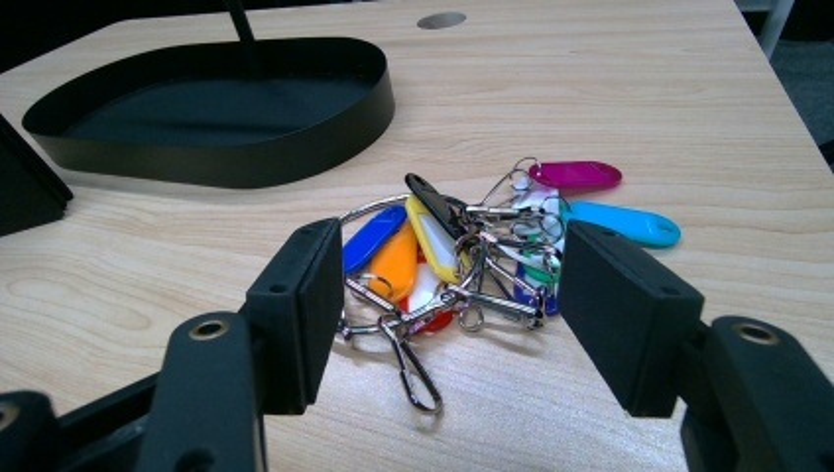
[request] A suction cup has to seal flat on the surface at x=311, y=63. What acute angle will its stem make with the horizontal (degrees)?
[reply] 10 deg
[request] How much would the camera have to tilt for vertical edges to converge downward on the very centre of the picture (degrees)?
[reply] 47 deg
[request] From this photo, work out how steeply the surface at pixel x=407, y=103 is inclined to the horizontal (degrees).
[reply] 0 deg
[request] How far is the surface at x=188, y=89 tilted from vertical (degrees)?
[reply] 88 deg
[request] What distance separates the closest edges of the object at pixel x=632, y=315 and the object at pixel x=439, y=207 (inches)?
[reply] 2.2 inches
